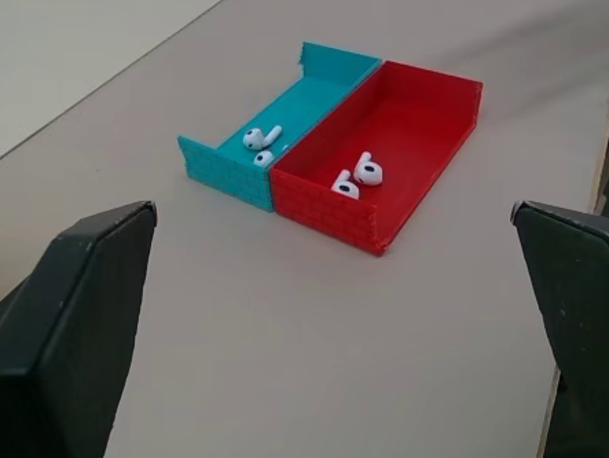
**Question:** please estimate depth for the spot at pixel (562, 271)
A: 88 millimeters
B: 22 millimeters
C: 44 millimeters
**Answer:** A

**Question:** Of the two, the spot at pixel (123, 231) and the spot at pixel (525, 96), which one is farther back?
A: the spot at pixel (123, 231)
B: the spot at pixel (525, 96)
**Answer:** B

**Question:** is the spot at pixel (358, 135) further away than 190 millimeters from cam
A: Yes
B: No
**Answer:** A

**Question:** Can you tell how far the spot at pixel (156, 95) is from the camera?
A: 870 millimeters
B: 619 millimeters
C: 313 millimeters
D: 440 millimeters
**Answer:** D

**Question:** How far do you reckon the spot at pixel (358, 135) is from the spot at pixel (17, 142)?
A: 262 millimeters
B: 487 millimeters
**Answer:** A

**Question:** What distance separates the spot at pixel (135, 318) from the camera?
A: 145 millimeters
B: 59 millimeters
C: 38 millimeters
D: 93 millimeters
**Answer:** D

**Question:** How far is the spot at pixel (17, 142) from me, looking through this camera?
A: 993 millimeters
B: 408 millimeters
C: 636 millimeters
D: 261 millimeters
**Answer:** B

